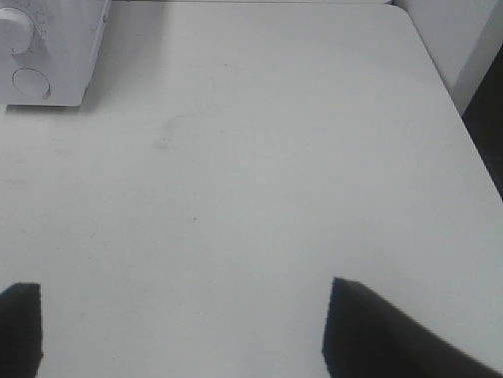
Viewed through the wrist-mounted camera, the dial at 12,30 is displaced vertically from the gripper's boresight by 4.4 cm up.
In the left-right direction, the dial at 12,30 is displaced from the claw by 14.3 cm to the left.
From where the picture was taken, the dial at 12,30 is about 44.0 cm away.
